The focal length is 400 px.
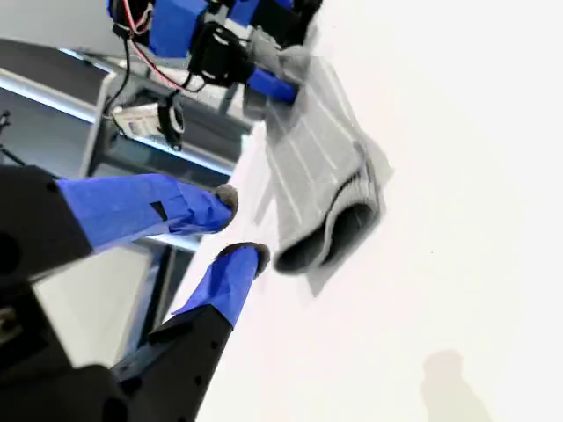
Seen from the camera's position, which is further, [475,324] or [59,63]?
[59,63]

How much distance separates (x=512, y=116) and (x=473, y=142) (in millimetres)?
18

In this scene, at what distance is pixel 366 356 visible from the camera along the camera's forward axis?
0.184 metres

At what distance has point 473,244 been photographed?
148 millimetres

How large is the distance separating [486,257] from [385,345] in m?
0.061

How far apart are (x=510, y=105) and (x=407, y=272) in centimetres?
7.9

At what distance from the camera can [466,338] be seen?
0.449ft

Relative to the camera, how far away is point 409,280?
174 mm

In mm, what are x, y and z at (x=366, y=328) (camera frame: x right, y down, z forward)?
(39, 57, 191)

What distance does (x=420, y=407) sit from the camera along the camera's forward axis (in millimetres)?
144

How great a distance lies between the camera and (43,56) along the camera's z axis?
1.895 meters

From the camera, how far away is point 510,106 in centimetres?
15.6

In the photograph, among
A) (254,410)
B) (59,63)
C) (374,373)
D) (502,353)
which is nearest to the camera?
(502,353)

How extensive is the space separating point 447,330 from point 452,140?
8.5cm

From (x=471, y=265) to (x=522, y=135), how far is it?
0.166ft

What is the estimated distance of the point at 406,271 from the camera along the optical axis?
178 mm

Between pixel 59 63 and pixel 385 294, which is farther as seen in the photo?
pixel 59 63

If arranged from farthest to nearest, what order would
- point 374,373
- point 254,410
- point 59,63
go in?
point 59,63, point 254,410, point 374,373

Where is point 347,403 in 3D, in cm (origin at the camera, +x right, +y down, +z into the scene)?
(2.9, 9.0, 18.6)

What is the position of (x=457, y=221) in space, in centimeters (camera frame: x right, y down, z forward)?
(7.0, 0.5, 16.0)

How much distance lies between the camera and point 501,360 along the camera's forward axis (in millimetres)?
122

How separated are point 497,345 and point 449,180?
7.3 cm
